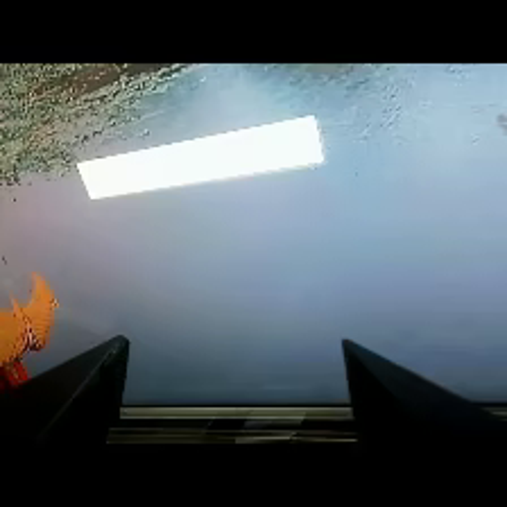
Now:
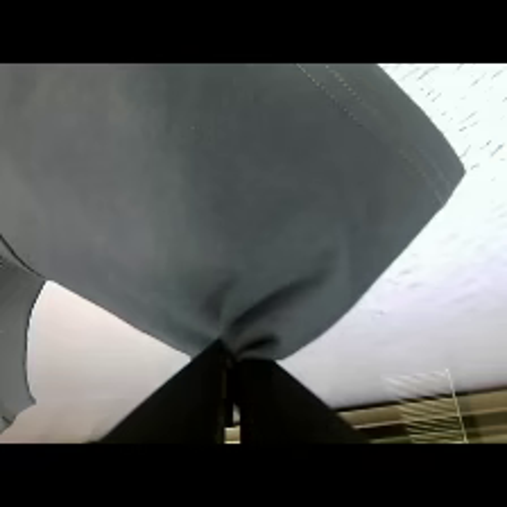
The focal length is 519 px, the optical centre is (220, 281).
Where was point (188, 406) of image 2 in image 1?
on the gripper
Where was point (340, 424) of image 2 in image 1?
on the gripper
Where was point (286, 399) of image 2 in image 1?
on the gripper
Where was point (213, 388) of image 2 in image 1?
on the gripper
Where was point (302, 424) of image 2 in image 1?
on the gripper
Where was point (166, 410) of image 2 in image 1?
on the gripper
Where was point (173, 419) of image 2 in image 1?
on the gripper
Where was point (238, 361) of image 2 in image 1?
on the gripper
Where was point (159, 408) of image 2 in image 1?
on the gripper
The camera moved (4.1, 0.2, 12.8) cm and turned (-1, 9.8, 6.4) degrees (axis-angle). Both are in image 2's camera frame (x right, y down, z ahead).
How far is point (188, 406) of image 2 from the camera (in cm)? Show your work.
Same point in image 1: it moves with the camera, so can't triangulate
Depth by eye ~ 11.2 cm
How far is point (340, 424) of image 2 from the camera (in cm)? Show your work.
Same point in image 1: it moves with the camera, so can't triangulate
Depth by eye ~ 10.5 cm
